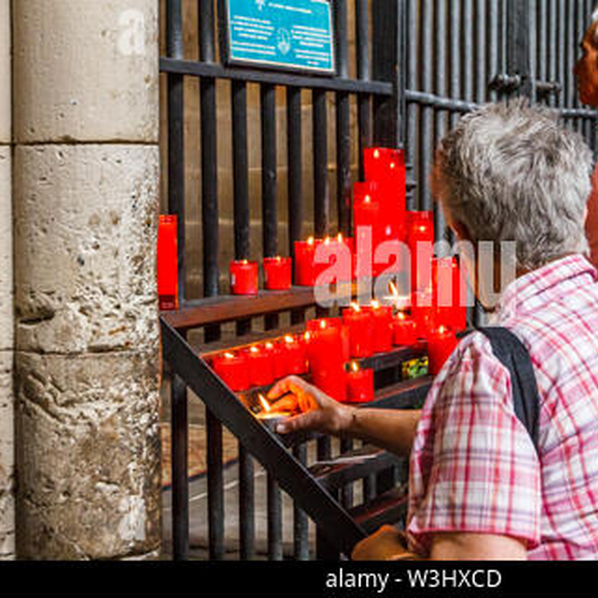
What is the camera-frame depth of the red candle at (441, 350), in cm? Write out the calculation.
Opposite edges: (455, 333), (429, 373)
Actual size parallel to the image plane ≈ 17.9 cm
Size in pixels = √((455 - 429)² + (373 - 333)²) = 48 px
Focal length ≈ 1100 px
Distance = focal length × actual size / size in pixels = 1100 × 17.9 / 48 = 410.2 cm
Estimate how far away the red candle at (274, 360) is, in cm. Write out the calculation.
Opposite edges: (270, 341), (280, 378)
Actual size parallel to the image plane ≈ 11.9 cm
Size in pixels = √((280 - 270)² + (378 - 341)²) = 38 px
Distance = focal length × actual size / size in pixels = 1100 × 11.9 / 38 = 344.5 cm
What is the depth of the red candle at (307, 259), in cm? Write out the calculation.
Opposite edges: (308, 238), (309, 286)
Actual size parallel to the image plane ≈ 17.1 cm
Size in pixels = √((309 - 308)² + (286 - 238)²) = 48 px
Distance = focal length × actual size / size in pixels = 1100 × 17.1 / 48 = 391.9 cm
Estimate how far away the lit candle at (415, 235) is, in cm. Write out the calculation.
Opposite edges: (413, 210), (413, 294)
Actual size parallel to the image plane ≈ 32.4 cm
Size in pixels = 294 - 210 = 84 px
Distance = focal length × actual size / size in pixels = 1100 × 32.4 / 84 = 424.3 cm
